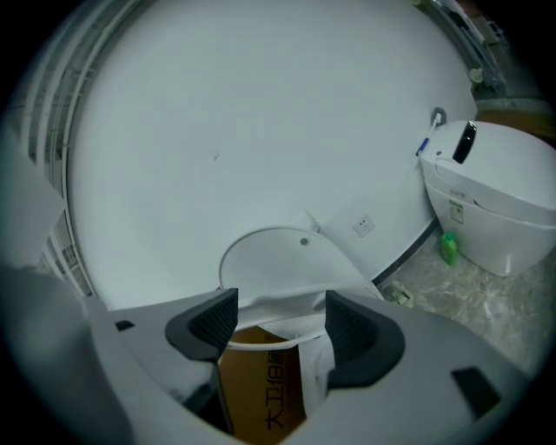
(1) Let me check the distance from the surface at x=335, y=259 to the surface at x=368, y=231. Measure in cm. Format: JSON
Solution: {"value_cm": 36.6}
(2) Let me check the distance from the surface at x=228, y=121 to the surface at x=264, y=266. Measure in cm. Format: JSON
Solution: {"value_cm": 47.1}
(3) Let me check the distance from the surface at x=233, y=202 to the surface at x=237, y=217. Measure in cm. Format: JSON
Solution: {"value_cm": 5.9}
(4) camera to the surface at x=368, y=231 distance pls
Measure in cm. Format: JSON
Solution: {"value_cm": 51.7}
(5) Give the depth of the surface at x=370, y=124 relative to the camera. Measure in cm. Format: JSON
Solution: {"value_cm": 35.1}
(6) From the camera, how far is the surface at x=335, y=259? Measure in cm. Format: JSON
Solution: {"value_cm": 27.6}
